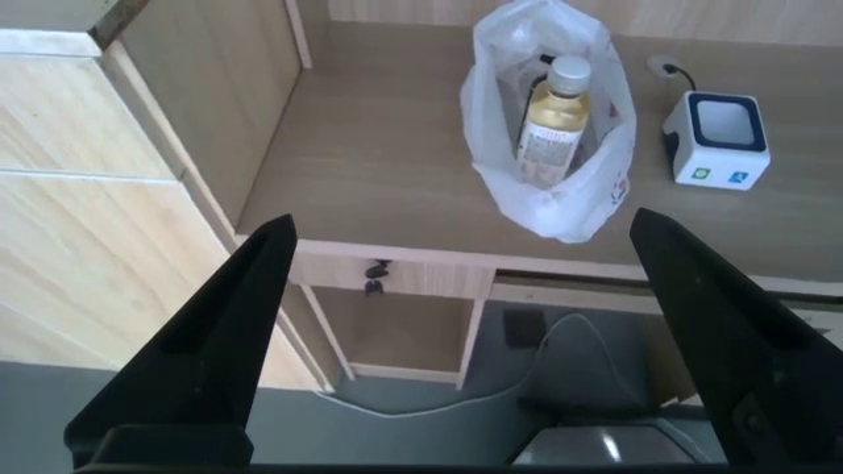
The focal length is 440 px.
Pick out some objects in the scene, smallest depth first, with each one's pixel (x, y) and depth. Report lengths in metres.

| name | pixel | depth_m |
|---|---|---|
| wooden drawer cabinet | [135, 134] | 0.375 |
| plastic bottle | [557, 113] | 0.432 |
| white cube device | [711, 140] | 0.528 |
| wooden drawer cabinet | [437, 279] | 0.590 |
| white plastic bag | [509, 41] | 0.607 |

